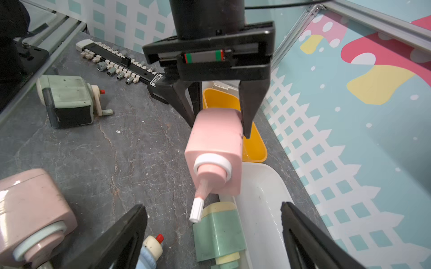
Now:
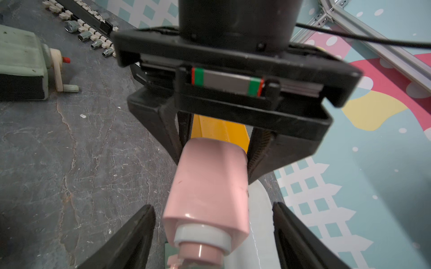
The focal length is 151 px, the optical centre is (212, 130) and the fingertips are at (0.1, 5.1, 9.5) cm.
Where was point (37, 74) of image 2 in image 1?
[87, 104]
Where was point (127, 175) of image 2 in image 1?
[156, 173]
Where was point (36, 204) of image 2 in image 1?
[96, 197]
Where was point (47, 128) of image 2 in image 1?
[96, 143]
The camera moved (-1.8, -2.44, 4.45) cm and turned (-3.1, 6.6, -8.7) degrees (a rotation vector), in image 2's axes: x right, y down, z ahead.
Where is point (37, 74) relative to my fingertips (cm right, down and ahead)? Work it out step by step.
Same point in image 1: (87, 104)
Lens distortion: small
With the camera's turn undone = (87, 104) rotated by (3.1, -6.6, 8.7) degrees = (59, 70)
Disparity in x = 59 − 37 = 22 px
Pixels from centre = 59 − 212 = -153 px
Depth = (focal length × move right − pixels from centre × move ahead) ÷ disparity = (151 × (-1.8) − (-153) × 4.45) ÷ 22 = (-271.8 − (-680.85)) ÷ 22 = 409.05 ÷ 22 = 18.6 cm
Right of the camera ≈ -21.6 cm
Down from the camera ≈ -6.4 cm
Offset = (right, down, depth) − fingertips = (-21.6, -6.4, 18.6) − (0.1, 5.1, 9.5) = (-21.7, -11.5, 9.1) cm
Is that point where the fingertips would close? no
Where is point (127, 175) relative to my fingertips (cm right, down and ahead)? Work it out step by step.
Same point in image 1: (156, 173)
Lens distortion: small
With the camera's turn undone = (156, 173) rotated by (3.1, -6.6, 8.7) degrees = (131, 156)
Disparity in y = 156 − 175 = -19 px
Pixels from centre = 156 − 130 = 26 px
Depth = (focal length × move down − pixels from centre × move ahead) ÷ disparity = (151 × (-2.44) − 26 × 4.45) ÷ (-19) = (-368.44 − 115.7) ÷ (-19) = -484.14 ÷ (-19) = 25.5 cm
Right of the camera ≈ -14.3 cm
Down from the camera ≈ 7.1 cm
Offset = (right, down, depth) − fingertips = (-14.3, 7.1, 25.5) − (0.1, 5.1, 9.5) = (-14.4, 2.0, 16.0) cm
Is that point where the fingertips would close? no
